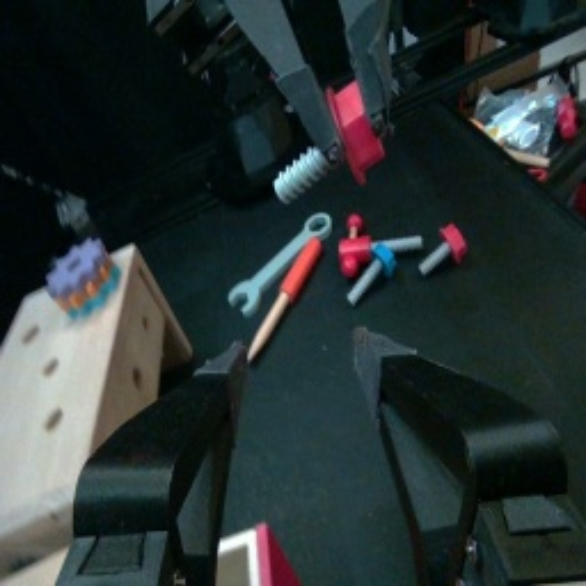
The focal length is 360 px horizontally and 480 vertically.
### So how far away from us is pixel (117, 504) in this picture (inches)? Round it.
Pixel (117, 504) sits about 3 inches away.

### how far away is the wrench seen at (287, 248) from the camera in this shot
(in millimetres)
Depth: 520 millimetres.

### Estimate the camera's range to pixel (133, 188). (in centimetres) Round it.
It's about 81 centimetres away.

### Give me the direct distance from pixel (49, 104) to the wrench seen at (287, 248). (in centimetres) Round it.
~57 centimetres

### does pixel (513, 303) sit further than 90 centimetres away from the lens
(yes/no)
no

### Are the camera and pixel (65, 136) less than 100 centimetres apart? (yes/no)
yes

